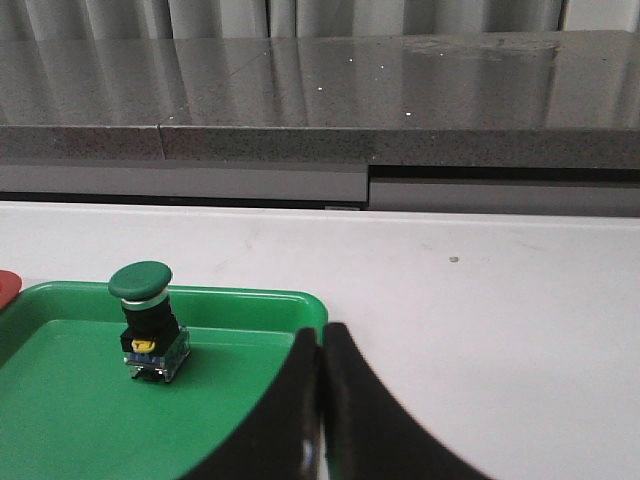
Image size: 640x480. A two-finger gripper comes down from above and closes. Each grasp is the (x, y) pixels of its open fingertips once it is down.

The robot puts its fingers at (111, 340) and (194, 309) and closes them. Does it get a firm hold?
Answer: Yes

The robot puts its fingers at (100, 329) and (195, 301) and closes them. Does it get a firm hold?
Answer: Yes

